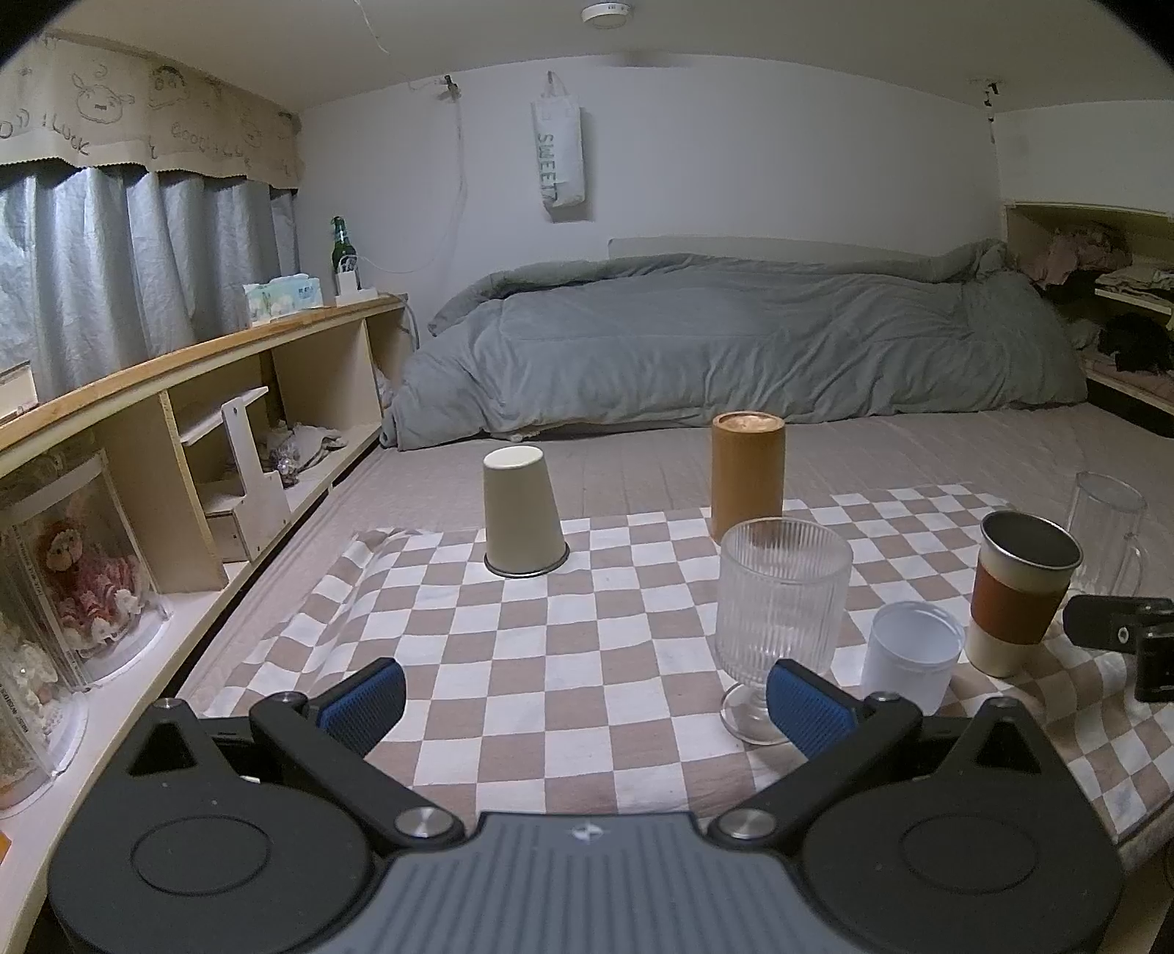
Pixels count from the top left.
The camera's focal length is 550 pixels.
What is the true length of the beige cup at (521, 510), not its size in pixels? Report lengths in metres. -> It's about 0.123 m long.
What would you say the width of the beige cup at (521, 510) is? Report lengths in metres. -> That'd be about 0.069 m.
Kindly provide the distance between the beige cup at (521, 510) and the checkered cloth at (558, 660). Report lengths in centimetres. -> Around 15.4 cm.
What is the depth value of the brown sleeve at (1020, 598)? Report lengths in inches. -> It's 10.9 in away.
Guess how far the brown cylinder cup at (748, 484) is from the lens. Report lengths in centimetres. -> 48.4 cm.
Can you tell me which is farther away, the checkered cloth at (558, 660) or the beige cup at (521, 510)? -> The beige cup is further.
